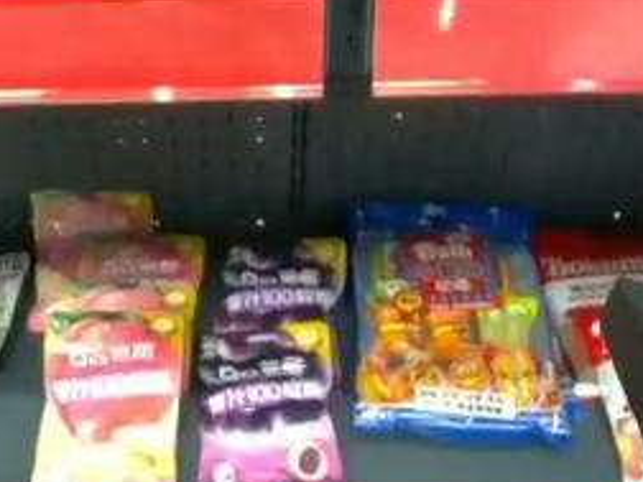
- Of the two, the spot at [75, 19] and the spot at [315, 355], which one is farther back? Answer in a sentence.
- Of the pair the spot at [75, 19] and the spot at [315, 355], the one farther out is the spot at [315, 355].
- Find out if the spot at [195, 294] is farther than 1 m from the camera
Yes or no?
- No
- For this image, determine the depth of the spot at [567, 381]. Give it in m. Answer in a sentence.
- The estimated depth of the spot at [567, 381] from the camera is 0.673 m.
- What's the distance between the spot at [75, 19] and the spot at [315, 355], in m? Answer in a sentence.
- distance from the spot at [75, 19] to the spot at [315, 355] is roughly 0.421 m
- What's the z-distance of the spot at [409, 161] from the camera, in m? Answer in a sentence.
- From where the picture was taken, the spot at [409, 161] is about 0.756 m away.
- So how far away from us is the spot at [177, 467] in this picture, in m? Answer in a sentence.
- From where the picture was taken, the spot at [177, 467] is about 0.609 m away.
- What's the range from the camera to the spot at [205, 363], in m? Answer in a sentence.
- From where the picture was taken, the spot at [205, 363] is about 0.671 m away.
- distance the spot at [567, 381] and the spot at [409, 161]
Give it in m. Answer in a sentence.
- Measured in 3D, the distance from the spot at [567, 381] to the spot at [409, 161] is 0.230 m.
